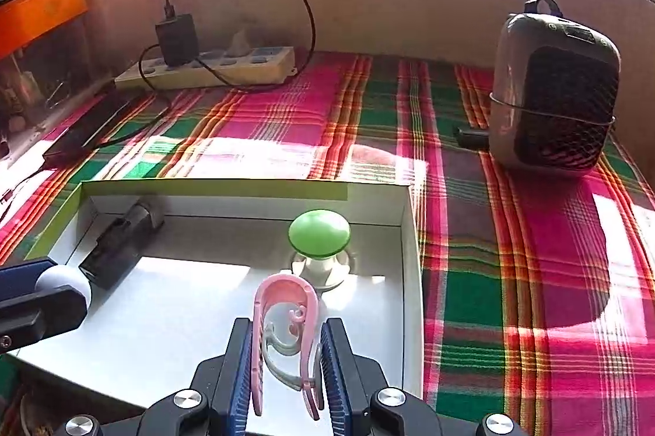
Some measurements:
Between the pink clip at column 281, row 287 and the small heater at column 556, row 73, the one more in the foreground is the pink clip.
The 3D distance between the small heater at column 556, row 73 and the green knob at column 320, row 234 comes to 211 millimetres.
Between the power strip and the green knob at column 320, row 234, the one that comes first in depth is the green knob.
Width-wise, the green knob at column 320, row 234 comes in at 33 millimetres.
